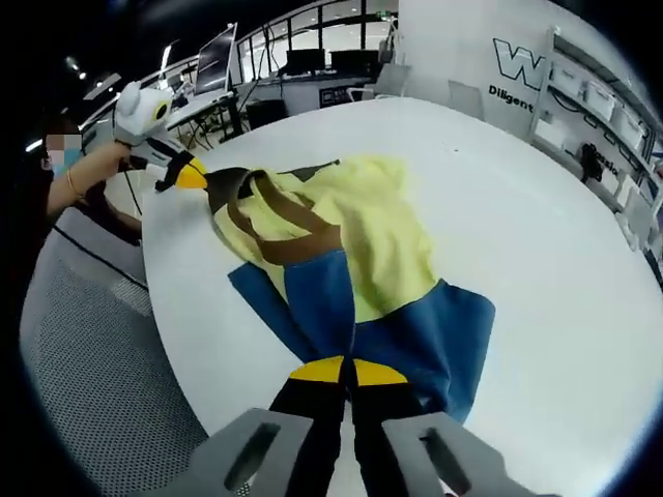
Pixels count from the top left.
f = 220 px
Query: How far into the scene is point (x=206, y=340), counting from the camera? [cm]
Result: About 15.8 centimetres
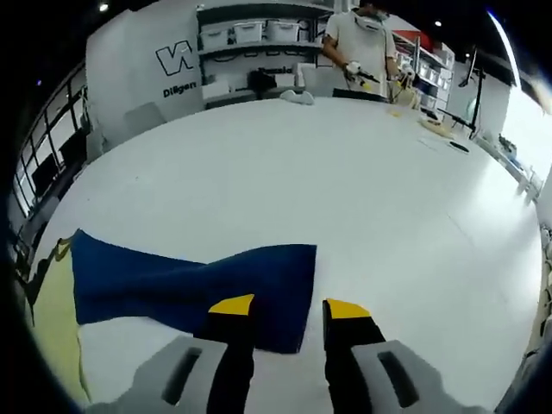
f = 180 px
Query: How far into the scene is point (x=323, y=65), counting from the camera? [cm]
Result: About 188.8 centimetres
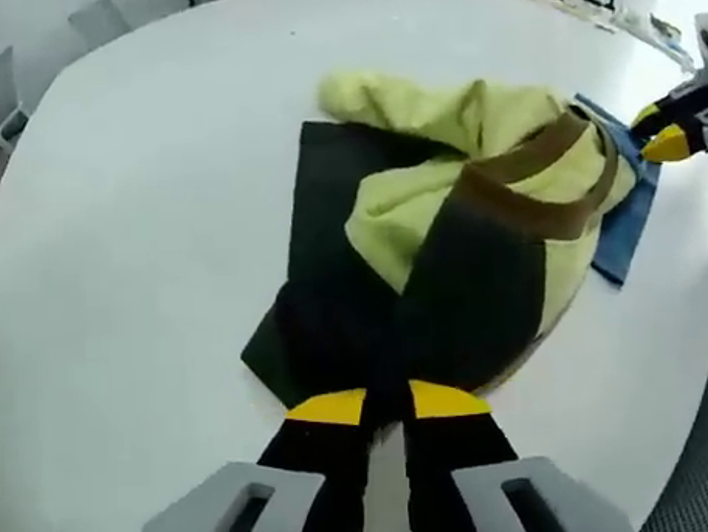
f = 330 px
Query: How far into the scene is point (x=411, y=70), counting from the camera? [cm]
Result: About 32.6 centimetres
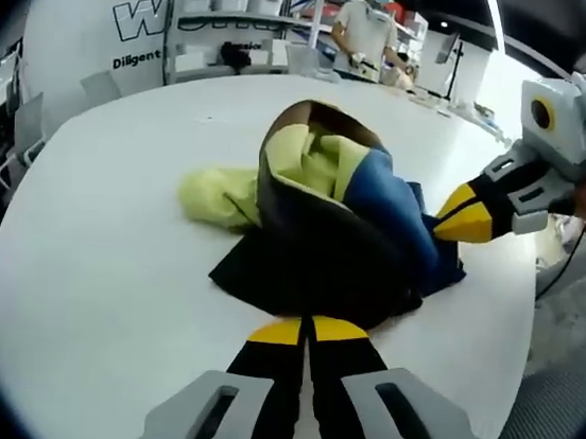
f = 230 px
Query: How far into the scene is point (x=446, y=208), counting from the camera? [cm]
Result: About 16.0 centimetres
